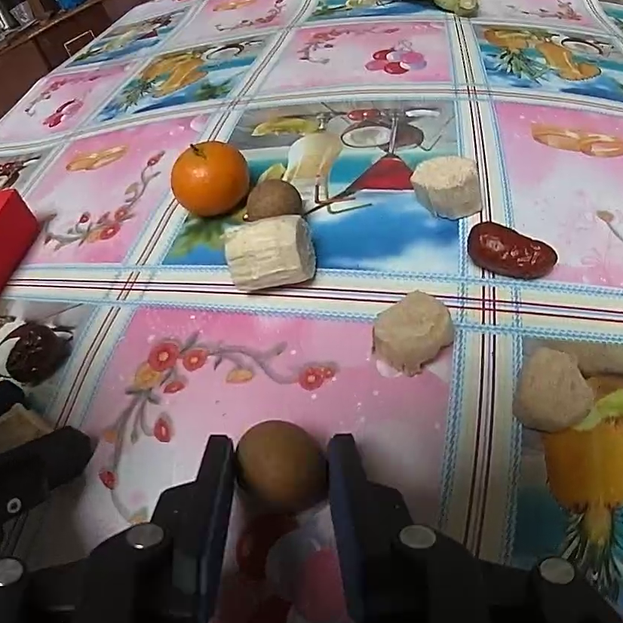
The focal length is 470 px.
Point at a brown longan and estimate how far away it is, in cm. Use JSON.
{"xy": [280, 467], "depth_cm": 11.1}
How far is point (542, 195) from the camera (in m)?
0.165
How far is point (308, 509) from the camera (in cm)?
12.1
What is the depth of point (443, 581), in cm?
6.3
